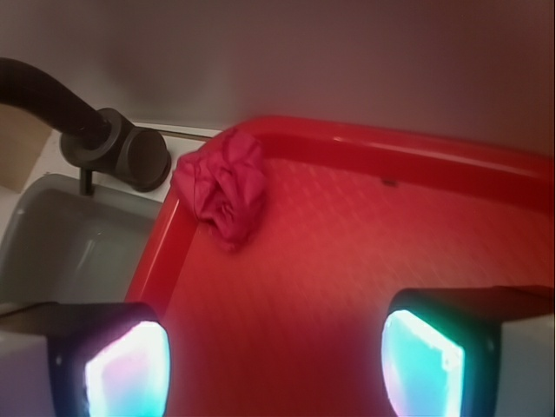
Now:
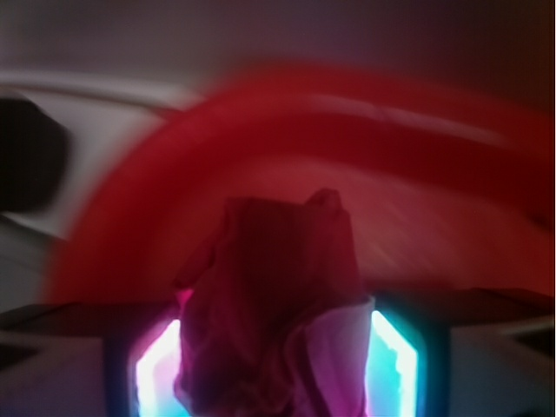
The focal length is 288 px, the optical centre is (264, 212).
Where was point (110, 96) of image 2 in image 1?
[189, 137]
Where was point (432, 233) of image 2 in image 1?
[325, 188]
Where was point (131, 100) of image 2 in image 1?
[198, 138]
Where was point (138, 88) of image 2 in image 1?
[202, 133]
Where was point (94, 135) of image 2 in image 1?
[180, 154]
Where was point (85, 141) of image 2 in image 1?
[176, 156]
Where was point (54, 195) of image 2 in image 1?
[159, 181]
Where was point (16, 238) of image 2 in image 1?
[137, 201]
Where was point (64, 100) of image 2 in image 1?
[167, 139]
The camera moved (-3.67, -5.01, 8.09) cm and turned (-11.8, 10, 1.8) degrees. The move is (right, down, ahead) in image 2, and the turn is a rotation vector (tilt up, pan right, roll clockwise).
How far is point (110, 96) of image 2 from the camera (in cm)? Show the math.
Same point in image 1: (189, 137)
Lens distortion: small
With the camera's turn undone = (189, 137) rotated by (11.8, -10, -1.8) degrees = (119, 65)
Shift in y = 65 - 96 = -31 px
Pixels from centre = 65 - 212 = -147 px
Depth = (focal length * move down - pixels from centre * move ahead) / shift = (288 * (-5.01) - (-147) * 8.09) / (-31) = (-1442.88 - (-1189.23)) / (-31) = -253.65 / (-31) = 8.2 cm
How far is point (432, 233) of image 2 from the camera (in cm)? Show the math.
Same point in image 1: (325, 188)
Lens distortion: small
With the camera's turn undone = (325, 188) rotated by (11.8, -10, -1.8) degrees = (273, 126)
Shift in x = 273 - 432 = -159 px
Pixels from centre = 273 - 264 = 9 px
Depth = (focal length * move right - pixels from centre * move ahead) / shift = (288 * (-3.67) - 9 * 8.09) / (-159) = (-1056.96 - 72.81) / (-159) = -1129.77 / (-159) = 7.1 cm
